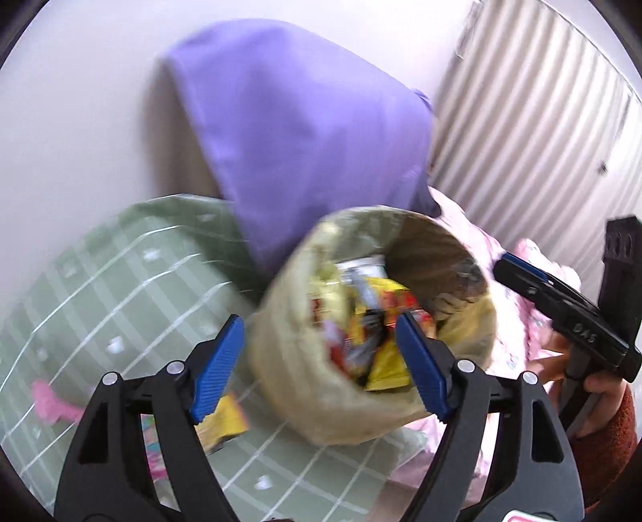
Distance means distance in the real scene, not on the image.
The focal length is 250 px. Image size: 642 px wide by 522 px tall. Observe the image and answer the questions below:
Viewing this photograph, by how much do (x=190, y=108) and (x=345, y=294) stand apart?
9.73 inches

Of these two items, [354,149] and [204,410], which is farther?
[354,149]

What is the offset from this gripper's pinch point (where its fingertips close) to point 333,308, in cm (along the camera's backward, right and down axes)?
(-12.6, 1.7, 1.9)

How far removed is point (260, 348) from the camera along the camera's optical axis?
206 millimetres

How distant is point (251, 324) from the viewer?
0.821 ft

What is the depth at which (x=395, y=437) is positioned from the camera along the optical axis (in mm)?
226

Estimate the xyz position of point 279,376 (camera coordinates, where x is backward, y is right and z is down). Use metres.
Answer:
(-0.189, -0.032, 0.099)

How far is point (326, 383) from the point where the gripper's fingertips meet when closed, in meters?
0.066

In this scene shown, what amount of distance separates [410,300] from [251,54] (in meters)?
0.310

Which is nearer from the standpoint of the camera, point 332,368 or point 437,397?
point 437,397

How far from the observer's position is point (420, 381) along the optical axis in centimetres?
8.2

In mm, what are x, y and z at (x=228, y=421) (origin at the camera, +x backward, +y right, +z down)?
(-177, -80, 148)

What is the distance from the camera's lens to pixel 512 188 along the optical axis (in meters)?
1.421

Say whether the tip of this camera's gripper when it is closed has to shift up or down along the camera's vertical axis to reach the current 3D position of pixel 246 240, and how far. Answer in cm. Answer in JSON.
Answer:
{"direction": "up", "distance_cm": 5.5}

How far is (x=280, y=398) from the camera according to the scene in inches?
7.61

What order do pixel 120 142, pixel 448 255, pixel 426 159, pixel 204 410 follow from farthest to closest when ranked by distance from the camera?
pixel 426 159, pixel 448 255, pixel 120 142, pixel 204 410

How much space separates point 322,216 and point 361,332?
0.149m

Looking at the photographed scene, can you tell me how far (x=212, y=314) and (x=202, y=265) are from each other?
61 millimetres

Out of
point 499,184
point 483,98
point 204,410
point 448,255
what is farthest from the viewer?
point 499,184

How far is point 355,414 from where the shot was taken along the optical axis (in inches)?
6.28

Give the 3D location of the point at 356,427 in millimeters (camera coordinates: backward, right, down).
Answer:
(-170, 32, 143)

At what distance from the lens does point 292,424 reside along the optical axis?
0.693 feet

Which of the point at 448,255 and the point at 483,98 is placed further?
the point at 483,98

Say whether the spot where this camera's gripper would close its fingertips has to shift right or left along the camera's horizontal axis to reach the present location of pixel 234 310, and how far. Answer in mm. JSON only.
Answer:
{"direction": "left", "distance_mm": 88}

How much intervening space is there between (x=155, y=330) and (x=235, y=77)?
0.257 meters

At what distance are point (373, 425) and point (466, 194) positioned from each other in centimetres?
201.6

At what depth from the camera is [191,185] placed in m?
0.258
